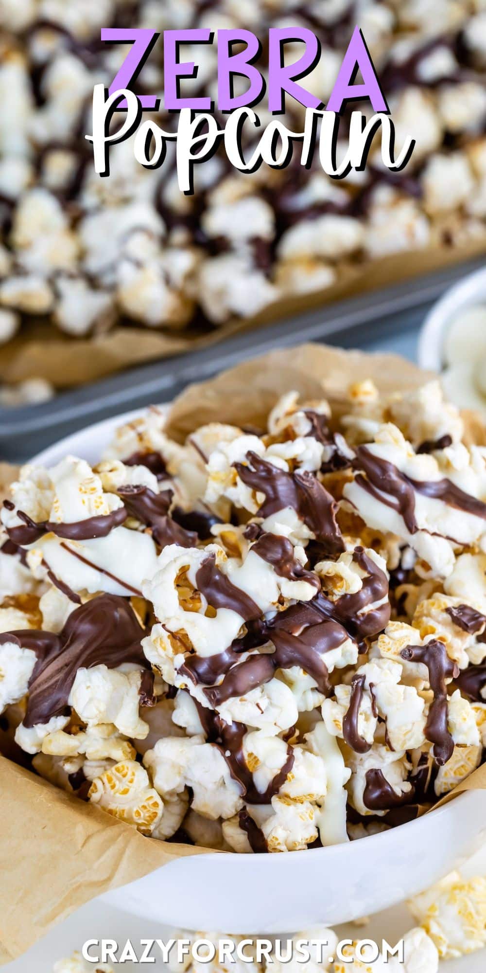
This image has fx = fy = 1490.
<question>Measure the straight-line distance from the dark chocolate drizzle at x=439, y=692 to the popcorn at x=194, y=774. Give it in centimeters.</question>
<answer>7.1 cm.</answer>
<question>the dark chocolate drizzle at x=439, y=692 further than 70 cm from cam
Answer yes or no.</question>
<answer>No.</answer>
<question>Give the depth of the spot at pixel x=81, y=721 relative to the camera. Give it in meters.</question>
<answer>0.414 m.</answer>
